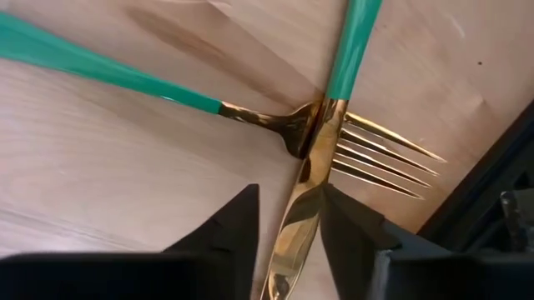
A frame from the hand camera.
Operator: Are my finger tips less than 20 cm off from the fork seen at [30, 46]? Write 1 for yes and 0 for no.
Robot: 1
